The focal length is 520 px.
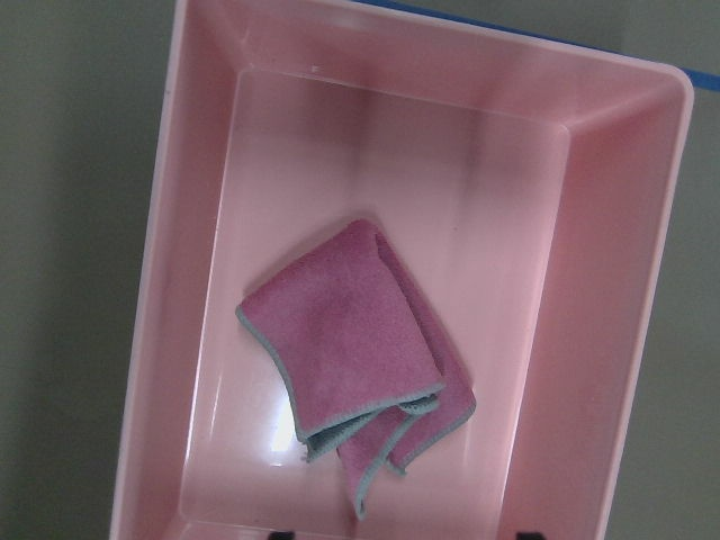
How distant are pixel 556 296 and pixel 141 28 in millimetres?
309

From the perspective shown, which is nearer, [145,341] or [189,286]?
[145,341]

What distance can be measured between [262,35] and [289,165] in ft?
0.264

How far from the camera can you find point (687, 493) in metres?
0.375

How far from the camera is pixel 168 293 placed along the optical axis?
0.872 ft

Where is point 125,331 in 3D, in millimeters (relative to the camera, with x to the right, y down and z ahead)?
(-152, 41, 335)

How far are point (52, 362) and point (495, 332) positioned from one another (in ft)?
0.953

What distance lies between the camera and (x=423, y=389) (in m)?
0.307

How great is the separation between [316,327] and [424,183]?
0.116m

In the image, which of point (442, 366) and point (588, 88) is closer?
point (588, 88)

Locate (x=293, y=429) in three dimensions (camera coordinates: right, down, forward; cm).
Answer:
(-4.5, 10.7, 34.6)

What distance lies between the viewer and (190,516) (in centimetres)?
35.0

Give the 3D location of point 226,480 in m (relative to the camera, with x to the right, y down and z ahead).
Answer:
(-0.090, 0.142, 0.348)

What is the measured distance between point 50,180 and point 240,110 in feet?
0.414

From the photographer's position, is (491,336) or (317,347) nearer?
(317,347)

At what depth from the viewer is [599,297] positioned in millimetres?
293

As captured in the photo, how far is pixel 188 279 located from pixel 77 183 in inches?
4.07

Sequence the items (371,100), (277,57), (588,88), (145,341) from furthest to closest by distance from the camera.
1. (371,100)
2. (277,57)
3. (588,88)
4. (145,341)

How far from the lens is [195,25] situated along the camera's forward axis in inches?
9.48

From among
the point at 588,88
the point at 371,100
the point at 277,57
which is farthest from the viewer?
the point at 371,100

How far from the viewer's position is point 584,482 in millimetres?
282

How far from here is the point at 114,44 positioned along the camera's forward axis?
0.319 meters

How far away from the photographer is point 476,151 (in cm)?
33.8
